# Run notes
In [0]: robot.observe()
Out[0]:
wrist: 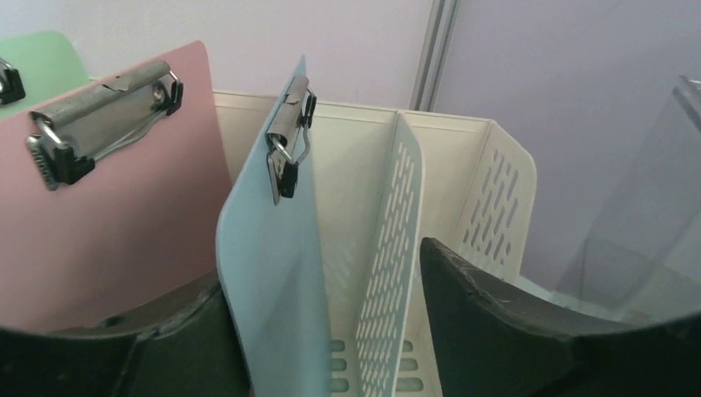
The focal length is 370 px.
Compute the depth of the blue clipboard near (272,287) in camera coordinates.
0.138 meters.

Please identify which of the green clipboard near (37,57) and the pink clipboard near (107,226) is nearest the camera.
The pink clipboard.

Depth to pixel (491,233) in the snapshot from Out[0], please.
0.297 meters.

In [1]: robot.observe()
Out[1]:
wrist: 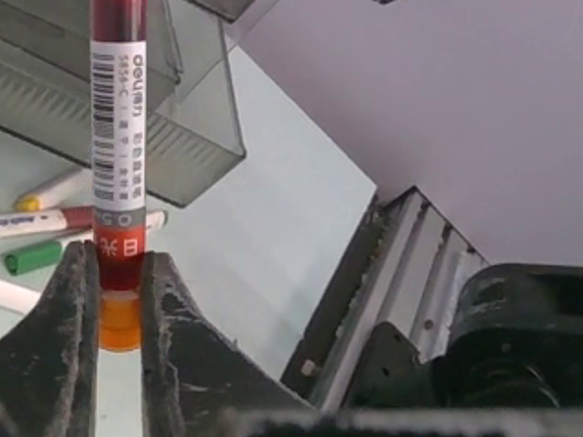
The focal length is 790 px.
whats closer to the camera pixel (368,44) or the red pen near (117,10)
The red pen near (117,10).

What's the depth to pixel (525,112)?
0.718 meters.

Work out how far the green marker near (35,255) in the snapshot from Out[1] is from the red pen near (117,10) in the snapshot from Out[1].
0.285 meters.

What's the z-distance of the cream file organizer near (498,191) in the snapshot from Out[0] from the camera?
0.292 meters.

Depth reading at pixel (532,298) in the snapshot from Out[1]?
0.438 meters.

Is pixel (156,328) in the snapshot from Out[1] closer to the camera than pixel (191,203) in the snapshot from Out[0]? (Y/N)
Y.

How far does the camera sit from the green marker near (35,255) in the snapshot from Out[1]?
0.385 meters.

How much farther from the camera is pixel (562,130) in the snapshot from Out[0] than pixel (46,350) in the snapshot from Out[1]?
0.432 meters.

